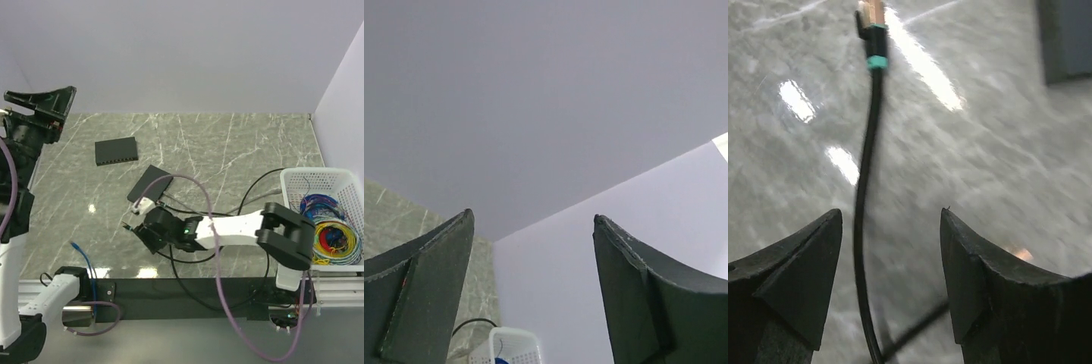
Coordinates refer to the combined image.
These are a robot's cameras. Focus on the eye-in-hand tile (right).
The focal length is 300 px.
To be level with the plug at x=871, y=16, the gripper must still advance 3.5 inches.
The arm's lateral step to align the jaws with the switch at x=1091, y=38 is 3.7 inches right.
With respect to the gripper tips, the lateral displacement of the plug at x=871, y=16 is 0.4 inches left.
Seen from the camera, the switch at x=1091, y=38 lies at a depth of 5.4 inches.
